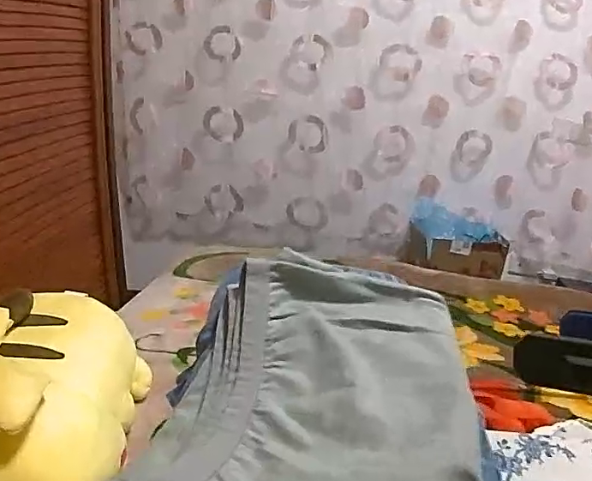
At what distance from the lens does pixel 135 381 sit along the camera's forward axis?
668mm

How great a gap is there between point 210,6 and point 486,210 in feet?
4.144

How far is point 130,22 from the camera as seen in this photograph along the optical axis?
1.871m

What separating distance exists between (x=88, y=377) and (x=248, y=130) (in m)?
1.544

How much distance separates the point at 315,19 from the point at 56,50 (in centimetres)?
115.7

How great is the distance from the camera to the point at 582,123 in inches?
70.56

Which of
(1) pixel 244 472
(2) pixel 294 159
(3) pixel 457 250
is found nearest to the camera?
(1) pixel 244 472

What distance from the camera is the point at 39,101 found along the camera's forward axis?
83.0 cm

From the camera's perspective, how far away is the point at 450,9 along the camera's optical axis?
1.746 m

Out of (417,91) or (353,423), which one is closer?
(353,423)

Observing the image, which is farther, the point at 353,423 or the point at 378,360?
the point at 378,360

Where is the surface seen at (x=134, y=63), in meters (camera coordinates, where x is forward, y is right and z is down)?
(1.925, -0.596, -0.716)

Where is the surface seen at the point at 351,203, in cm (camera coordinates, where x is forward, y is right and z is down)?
(200.0, 20.8, -14.3)

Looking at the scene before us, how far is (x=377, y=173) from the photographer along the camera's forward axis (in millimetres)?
1957

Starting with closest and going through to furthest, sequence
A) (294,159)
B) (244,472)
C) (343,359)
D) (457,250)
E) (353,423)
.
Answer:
(244,472)
(353,423)
(343,359)
(457,250)
(294,159)

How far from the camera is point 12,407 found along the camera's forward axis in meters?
0.395

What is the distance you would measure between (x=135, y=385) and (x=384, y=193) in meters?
1.466

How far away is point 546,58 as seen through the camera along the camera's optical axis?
1.744m

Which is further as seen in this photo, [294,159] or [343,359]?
[294,159]

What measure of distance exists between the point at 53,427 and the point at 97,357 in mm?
151

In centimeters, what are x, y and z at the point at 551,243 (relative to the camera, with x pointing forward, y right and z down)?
(192.4, 99.8, -3.7)

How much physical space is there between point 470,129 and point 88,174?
1381 mm

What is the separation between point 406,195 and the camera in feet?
6.444
